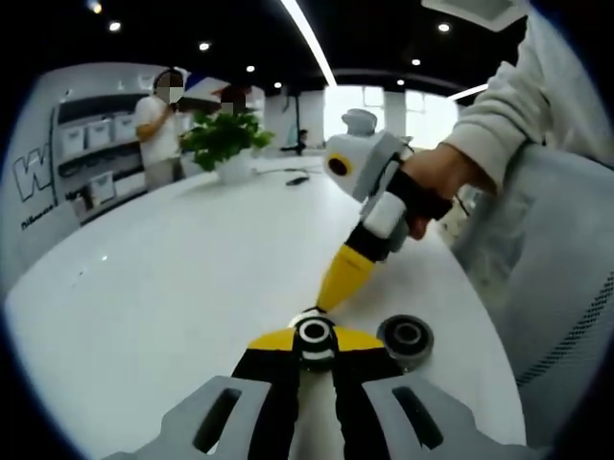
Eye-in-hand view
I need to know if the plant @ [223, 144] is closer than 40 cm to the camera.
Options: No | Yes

No

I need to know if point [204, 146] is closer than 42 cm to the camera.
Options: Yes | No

No

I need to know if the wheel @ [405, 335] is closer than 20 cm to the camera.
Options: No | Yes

Yes

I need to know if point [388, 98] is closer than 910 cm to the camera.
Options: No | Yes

Yes

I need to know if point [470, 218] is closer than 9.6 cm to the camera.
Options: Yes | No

No

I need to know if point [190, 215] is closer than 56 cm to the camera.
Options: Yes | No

Yes

